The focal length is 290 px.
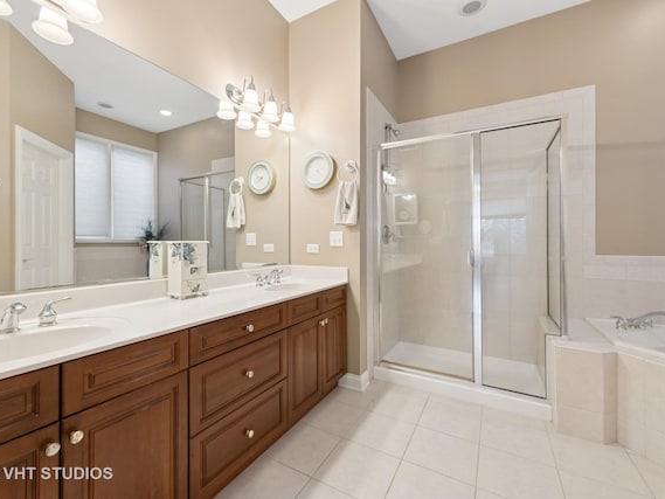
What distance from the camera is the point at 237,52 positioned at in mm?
2142

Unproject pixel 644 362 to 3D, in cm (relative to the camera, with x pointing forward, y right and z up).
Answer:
(165, 167, -61)

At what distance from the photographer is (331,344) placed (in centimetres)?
212

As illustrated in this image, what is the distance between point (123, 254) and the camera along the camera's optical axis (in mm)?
1457

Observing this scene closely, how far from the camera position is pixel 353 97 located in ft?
7.53

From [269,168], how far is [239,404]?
1.78 m

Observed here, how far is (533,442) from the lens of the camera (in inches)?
67.6

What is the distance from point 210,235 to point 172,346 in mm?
1002

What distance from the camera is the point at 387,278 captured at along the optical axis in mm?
2716

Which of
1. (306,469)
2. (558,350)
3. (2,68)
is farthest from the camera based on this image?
(558,350)

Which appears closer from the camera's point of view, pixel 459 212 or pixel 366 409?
pixel 366 409

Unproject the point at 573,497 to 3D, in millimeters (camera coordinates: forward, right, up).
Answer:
(1343, 1058, -1092)

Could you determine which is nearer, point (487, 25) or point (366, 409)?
point (366, 409)

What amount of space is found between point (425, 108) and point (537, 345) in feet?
7.90

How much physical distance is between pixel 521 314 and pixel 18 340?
315 centimetres

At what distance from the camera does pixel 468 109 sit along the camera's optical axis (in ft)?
9.46

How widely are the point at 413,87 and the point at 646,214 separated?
2.23 meters

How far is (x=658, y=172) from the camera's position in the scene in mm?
2252

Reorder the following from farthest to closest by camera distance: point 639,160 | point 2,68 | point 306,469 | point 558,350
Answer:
1. point 639,160
2. point 558,350
3. point 306,469
4. point 2,68

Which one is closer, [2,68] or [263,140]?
[2,68]

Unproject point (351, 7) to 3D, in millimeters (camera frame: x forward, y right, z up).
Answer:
(2321, 143, 1902)

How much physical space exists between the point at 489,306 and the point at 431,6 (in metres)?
2.55

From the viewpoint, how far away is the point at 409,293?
9.70 feet
